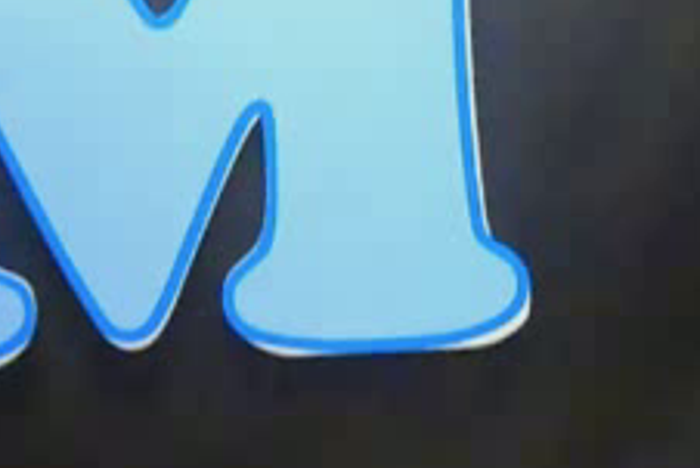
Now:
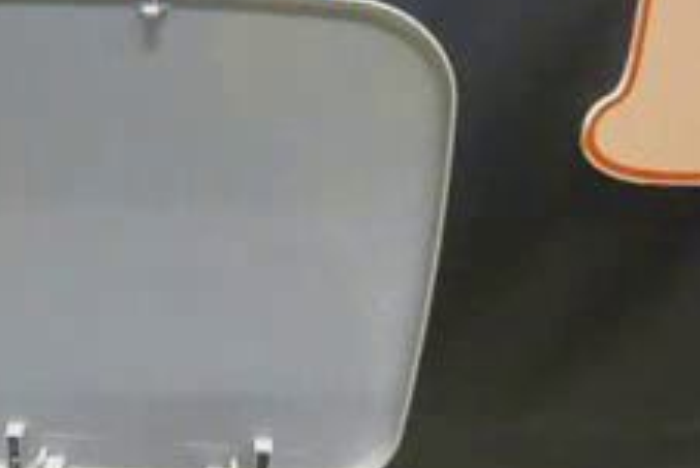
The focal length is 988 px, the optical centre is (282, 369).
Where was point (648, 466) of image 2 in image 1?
out of view
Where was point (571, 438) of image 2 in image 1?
out of view
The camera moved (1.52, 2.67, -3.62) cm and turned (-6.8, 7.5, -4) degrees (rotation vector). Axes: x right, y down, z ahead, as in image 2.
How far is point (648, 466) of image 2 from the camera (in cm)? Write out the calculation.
Same point in image 1: out of view, so can't triangulate
Estimated depth ~ 59.1 cm
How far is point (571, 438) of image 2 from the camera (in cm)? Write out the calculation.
Same point in image 1: out of view, so can't triangulate
Estimated depth ~ 57.8 cm
